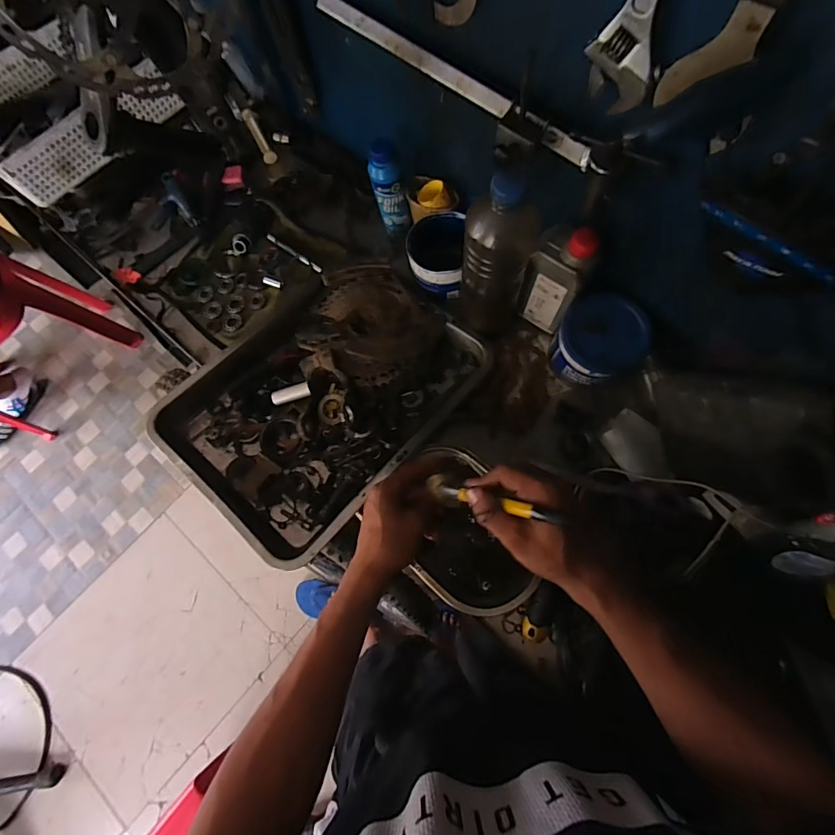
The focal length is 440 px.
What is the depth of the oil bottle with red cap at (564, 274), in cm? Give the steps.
Edge pixels: (585, 226), (531, 324)
Actual size ≈ 14.5 cm
Size in the image = √((585 − 531)² + (324 − 226)²) = 112 px
Depth = focal length × actual size ÷ size in the image = 440 × 14.5 ÷ 112 = 57.0 cm
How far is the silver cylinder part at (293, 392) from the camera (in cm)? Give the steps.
Edge pixels: (270, 400), (309, 388)
Actual size ≈ 5.5 cm
Size in the image = √((309 − 270)² + (400 − 388)²) = 41 px
Depth = focal length × actual size ÷ size in the image = 440 × 5.5 ÷ 41 = 59.0 cm
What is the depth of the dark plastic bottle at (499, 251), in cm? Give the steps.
Edge pixels: (508, 169), (491, 336)
Actual size ≈ 19.9 cm
Size in the image = √((508 − 491)² + (336 − 169)²) = 168 px
Depth = focal length × actual size ÷ size in the image = 440 × 19.9 ÷ 168 = 52.1 cm
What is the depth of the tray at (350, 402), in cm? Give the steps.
Edge pixels: (212, 504), (421, 297)
Actual size ≈ 39.4 cm
Size in the image = √((421 − 212)² + (504 − 297)²) = 294 px
Depth = focal length × actual size ÷ size in the image = 440 × 39.4 ÷ 294 = 59.0 cm
